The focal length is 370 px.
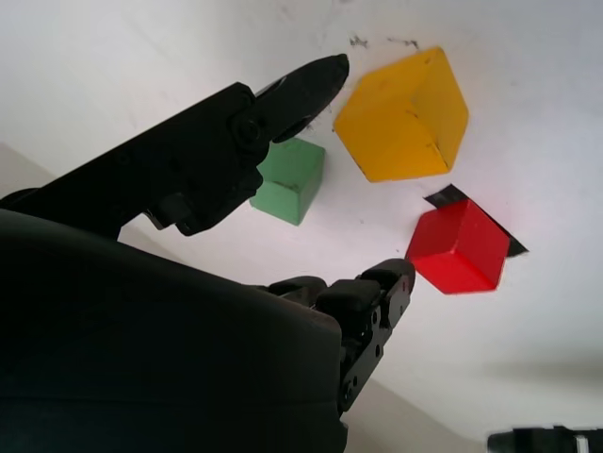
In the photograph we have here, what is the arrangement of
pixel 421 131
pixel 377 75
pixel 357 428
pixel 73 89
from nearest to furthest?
pixel 421 131, pixel 377 75, pixel 73 89, pixel 357 428

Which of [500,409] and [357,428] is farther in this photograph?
[357,428]

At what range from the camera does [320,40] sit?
0.21m

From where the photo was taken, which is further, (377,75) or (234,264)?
(234,264)

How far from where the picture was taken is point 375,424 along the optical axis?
0.98 meters

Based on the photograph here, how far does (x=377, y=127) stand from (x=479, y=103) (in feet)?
0.21

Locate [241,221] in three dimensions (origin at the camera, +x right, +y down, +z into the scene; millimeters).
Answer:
(-86, -8, 473)

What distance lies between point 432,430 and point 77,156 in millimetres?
1041

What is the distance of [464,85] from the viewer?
0.20 m

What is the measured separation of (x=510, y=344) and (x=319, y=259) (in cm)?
24.1

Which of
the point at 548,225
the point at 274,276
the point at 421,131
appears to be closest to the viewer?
the point at 421,131

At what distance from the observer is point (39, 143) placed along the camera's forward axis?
585 millimetres

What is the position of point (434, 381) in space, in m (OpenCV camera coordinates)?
(0.228, 0.280, 0.670)

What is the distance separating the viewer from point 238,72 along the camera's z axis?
0.870 ft

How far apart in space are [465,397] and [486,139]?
0.60 meters

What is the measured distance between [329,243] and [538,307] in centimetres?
21.2

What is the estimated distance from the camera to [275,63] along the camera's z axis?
0.24 m

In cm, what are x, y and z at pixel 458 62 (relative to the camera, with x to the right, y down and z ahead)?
(7.7, -8.5, 19.1)

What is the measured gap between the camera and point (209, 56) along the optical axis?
265mm

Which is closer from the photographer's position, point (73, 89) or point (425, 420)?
point (73, 89)

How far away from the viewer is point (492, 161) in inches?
9.06

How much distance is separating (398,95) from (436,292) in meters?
0.28

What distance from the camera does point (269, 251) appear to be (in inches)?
20.27
